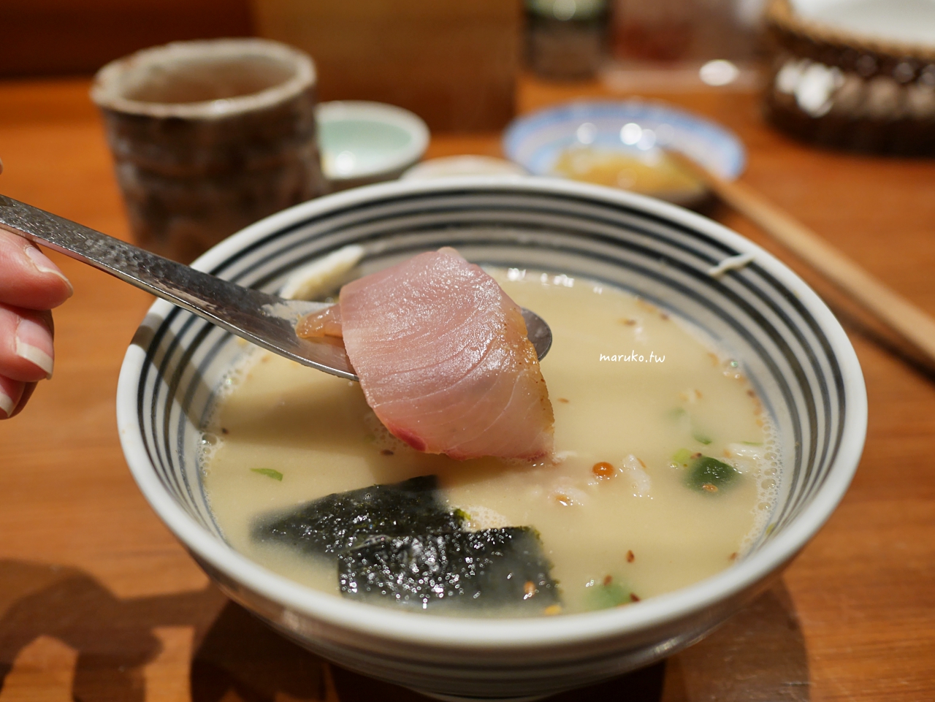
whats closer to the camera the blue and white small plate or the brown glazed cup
the brown glazed cup
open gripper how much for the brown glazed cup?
0.070 meters
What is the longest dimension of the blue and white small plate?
0.102 meters
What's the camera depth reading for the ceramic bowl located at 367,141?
0.427 meters
